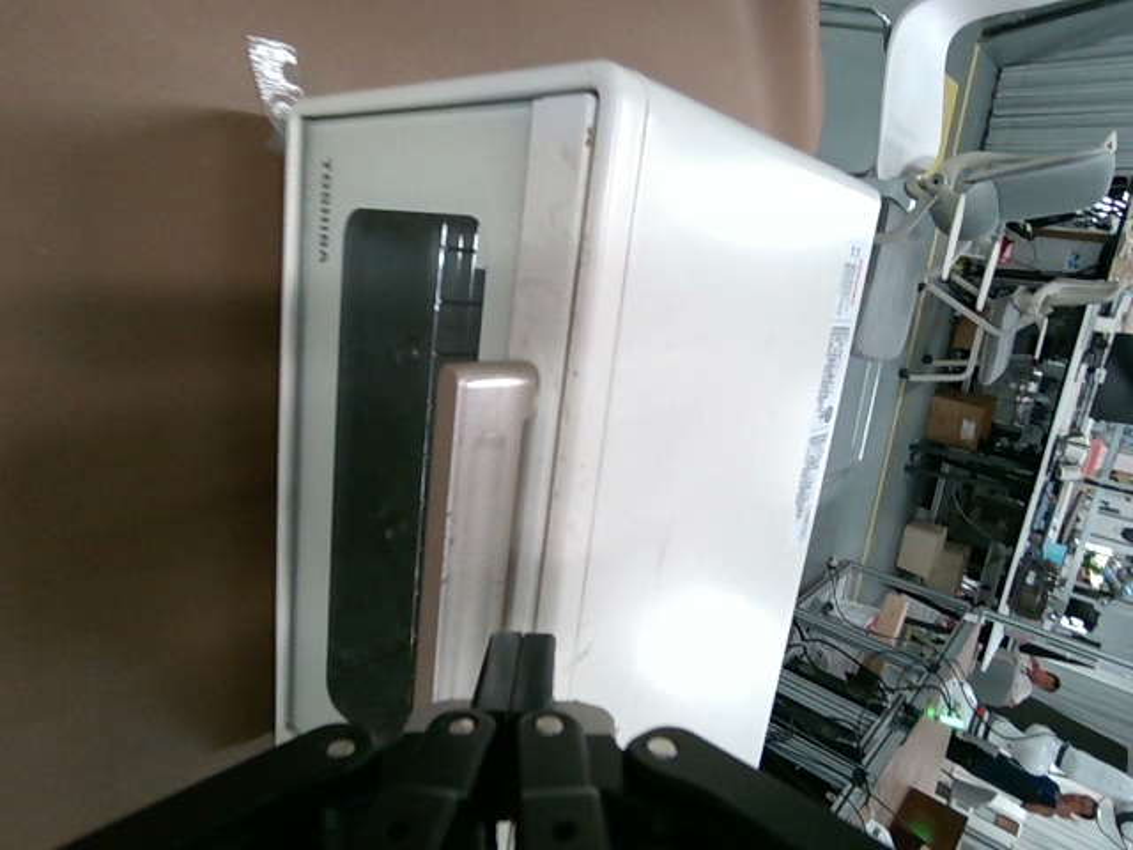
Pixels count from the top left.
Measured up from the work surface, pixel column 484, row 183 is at 159 mm.
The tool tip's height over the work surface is 239 mm.
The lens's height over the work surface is 331 mm.
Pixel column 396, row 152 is 105 mm above the work surface.
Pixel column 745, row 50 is 0 mm above the work surface.
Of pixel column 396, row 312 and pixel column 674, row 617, pixel column 674, row 617 is higher.
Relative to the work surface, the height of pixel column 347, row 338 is 80 mm.
